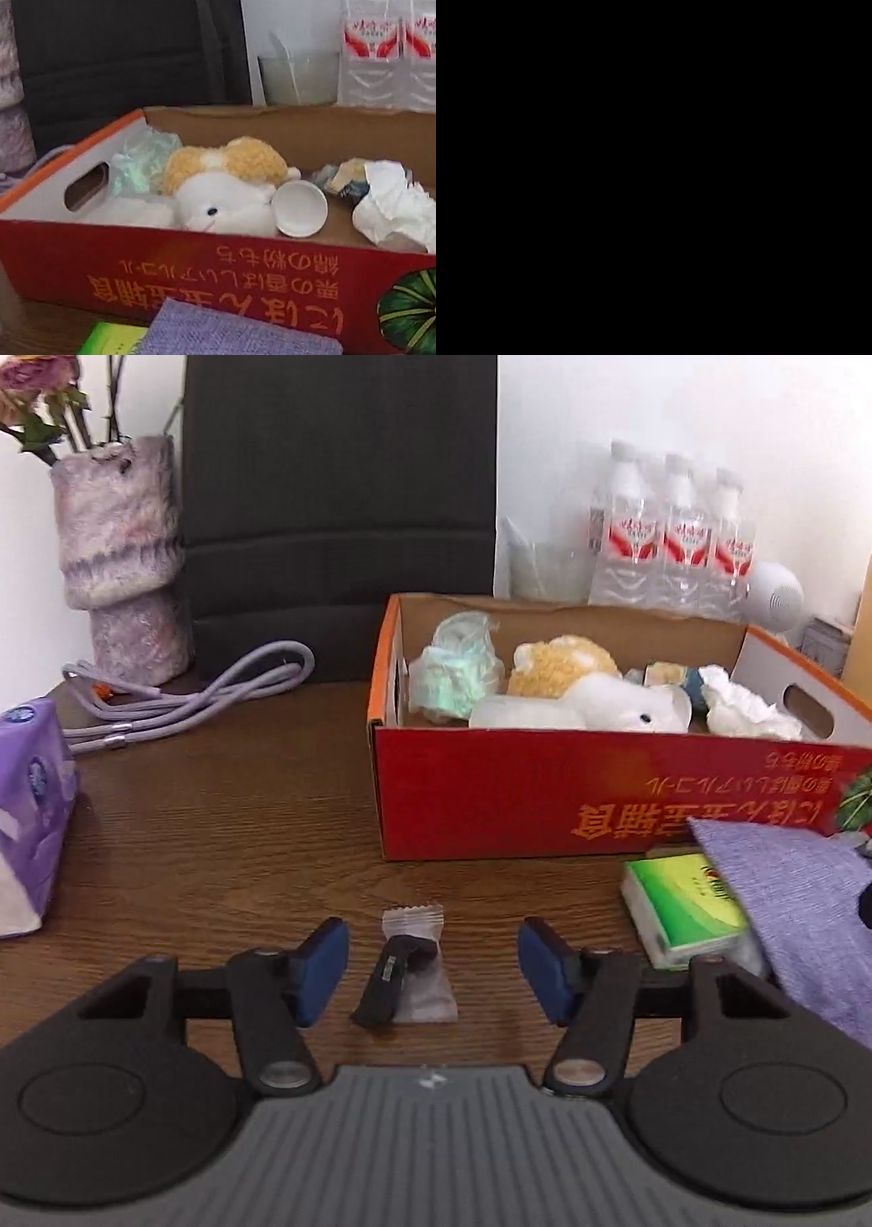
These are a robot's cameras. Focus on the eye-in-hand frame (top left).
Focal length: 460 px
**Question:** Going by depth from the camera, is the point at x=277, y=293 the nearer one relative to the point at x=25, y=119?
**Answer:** Yep.

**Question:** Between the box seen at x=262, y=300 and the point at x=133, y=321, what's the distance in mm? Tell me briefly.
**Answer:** roughly 91 millimeters

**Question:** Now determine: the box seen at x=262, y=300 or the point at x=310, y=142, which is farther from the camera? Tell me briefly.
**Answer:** The point at x=310, y=142 sits farther back.

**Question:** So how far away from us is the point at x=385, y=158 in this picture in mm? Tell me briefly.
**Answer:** Roughly 384 millimeters.

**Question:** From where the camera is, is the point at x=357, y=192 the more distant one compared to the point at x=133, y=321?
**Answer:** Yep.

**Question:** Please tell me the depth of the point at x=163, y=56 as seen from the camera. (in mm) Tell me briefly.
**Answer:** About 444 millimeters.

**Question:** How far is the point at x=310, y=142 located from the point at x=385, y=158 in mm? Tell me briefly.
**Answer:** approx 68 millimeters

